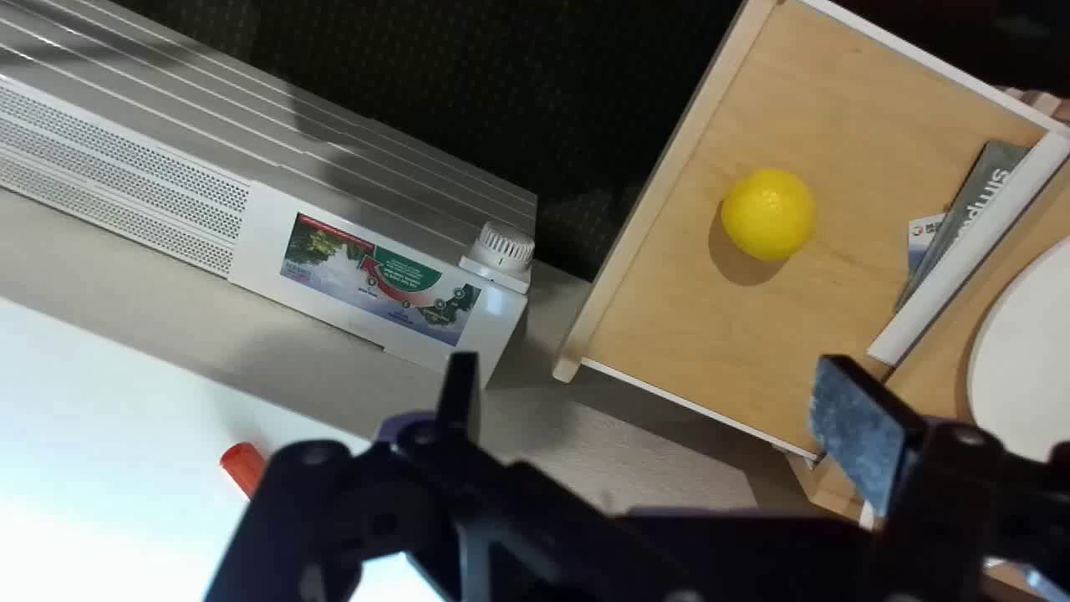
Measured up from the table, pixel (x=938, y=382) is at 0 cm.
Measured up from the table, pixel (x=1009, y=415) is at 2 cm.
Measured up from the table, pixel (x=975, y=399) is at 2 cm.
